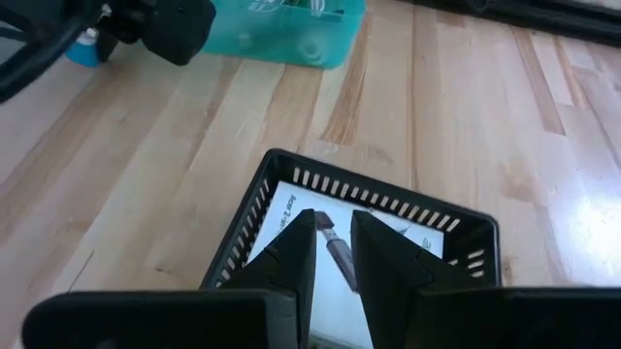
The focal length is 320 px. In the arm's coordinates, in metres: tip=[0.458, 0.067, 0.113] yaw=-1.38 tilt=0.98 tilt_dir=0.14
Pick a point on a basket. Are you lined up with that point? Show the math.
Basket: at (369, 194)
Where the gripper would land if it went straight down: (311, 307)
Offset right in the picture ≈ 0.035 m
Offset up in the picture ≈ 0.061 m
Picture right, in the arm's axes = (cos(yaw), sin(yaw)) = (cos(-1.38), sin(-1.38)) = (0.190, -0.982)
Picture up, in the arm's axes = (-sin(yaw), cos(yaw)) = (0.982, 0.190)
Move = offset right × picture right + offset up × picture up = 0.035 × (0.190, -0.982) + 0.061 × (0.982, 0.190) = (0.067, -0.023) m
New position = tip + move = (0.458, 0.067) + (0.067, -0.023) = (0.525, 0.044) m
Distance to move = √(0.067² + (-0.023)²) = 0.071 m
Lined up (within 0.02 m)? 0.071 ≥ 0.02, so no
